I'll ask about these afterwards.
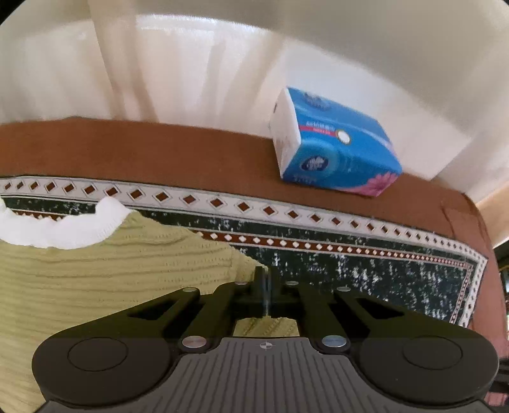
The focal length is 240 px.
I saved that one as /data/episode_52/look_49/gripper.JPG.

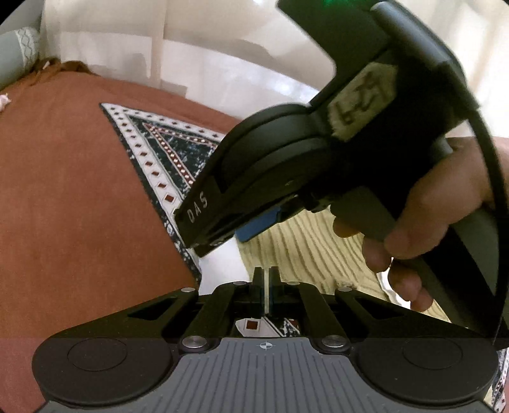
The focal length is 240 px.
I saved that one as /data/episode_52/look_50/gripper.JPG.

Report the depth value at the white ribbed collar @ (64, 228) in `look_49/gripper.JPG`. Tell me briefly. Depth: 5.3 inches.
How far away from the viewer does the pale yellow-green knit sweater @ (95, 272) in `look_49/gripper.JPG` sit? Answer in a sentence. It's roughly 5.2 inches from the lens.
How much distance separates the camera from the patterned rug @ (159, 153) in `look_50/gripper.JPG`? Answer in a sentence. It's about 9.9 inches away.
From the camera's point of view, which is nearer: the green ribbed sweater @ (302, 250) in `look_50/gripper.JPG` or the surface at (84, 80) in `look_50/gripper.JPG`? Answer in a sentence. The nearer one is the green ribbed sweater @ (302, 250) in `look_50/gripper.JPG`.
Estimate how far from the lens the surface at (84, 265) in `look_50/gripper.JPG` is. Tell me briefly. About 5.5 inches.
